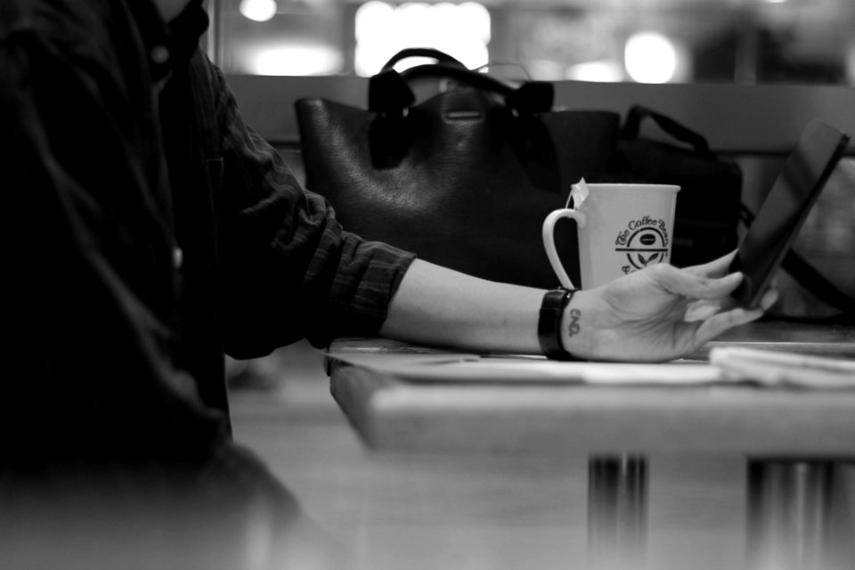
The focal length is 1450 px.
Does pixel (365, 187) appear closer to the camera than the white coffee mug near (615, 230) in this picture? No.
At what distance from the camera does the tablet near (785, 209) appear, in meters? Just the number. 1.16
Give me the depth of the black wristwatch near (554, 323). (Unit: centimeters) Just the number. 130
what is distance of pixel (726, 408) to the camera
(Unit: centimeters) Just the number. 97
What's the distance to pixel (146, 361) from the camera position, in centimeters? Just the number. 101
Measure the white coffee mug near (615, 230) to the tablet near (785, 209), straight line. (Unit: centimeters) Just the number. 26
